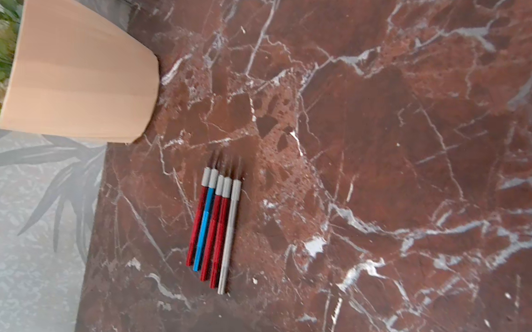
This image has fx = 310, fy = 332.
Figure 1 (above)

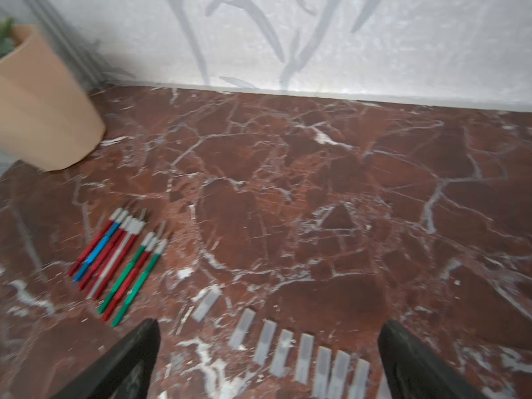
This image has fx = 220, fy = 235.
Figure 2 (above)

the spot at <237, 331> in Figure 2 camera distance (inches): 10.1
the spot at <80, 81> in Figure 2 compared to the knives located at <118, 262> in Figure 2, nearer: knives located at <118, 262> in Figure 2
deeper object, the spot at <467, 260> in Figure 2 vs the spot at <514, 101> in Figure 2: spot at <514, 101> in Figure 2
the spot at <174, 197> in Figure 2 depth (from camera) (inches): 14.9
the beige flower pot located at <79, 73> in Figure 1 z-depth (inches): 16.6
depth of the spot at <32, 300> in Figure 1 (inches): 24.9
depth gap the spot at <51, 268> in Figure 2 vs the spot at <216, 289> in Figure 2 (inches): 2.6
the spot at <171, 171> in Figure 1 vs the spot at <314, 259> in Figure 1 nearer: spot at <314, 259> in Figure 1
